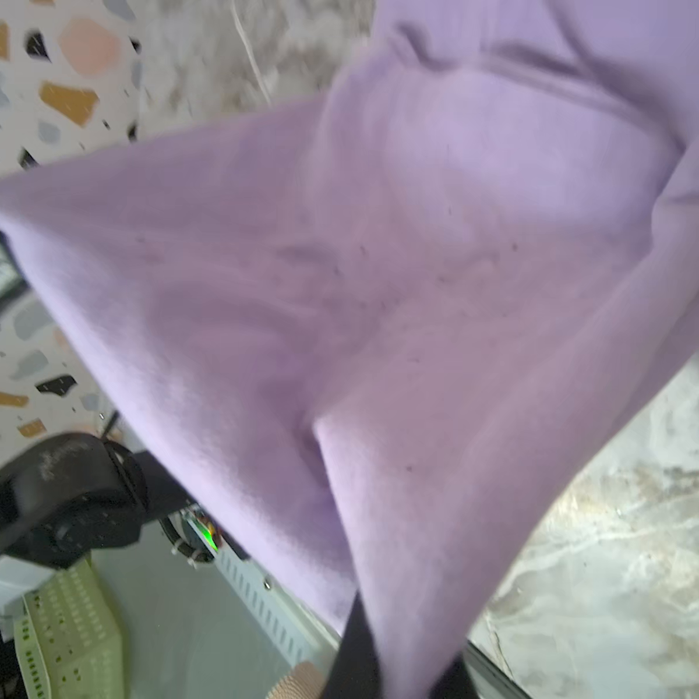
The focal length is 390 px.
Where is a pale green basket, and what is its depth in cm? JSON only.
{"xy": [66, 629], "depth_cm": 56.3}
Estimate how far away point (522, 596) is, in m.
0.211
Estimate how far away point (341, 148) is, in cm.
19.7
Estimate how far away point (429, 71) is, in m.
0.204
